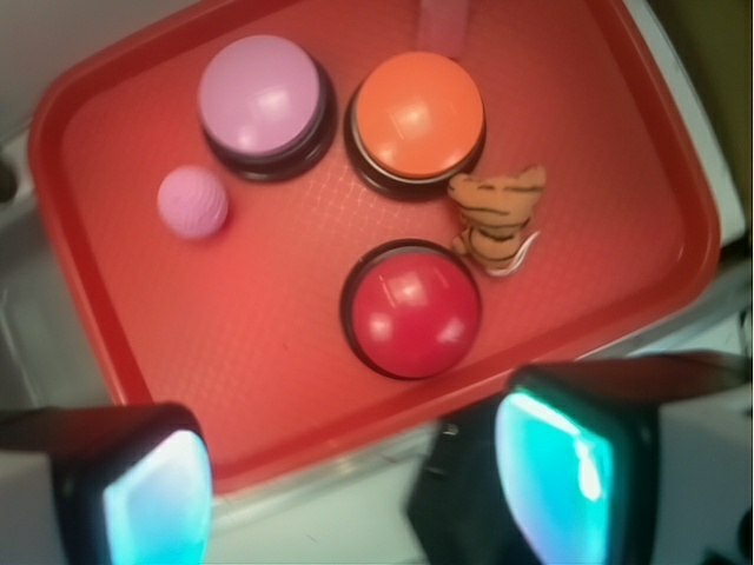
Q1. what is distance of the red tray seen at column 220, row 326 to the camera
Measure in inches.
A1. 9.9in

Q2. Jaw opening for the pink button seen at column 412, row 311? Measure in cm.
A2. 8.1cm

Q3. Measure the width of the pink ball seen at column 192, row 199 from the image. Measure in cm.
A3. 3.9cm

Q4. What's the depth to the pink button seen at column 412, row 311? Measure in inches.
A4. 8.6in

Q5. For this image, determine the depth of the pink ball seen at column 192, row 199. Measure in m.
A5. 0.218m

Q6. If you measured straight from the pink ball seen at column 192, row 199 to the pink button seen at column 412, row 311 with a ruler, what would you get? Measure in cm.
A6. 14.0cm

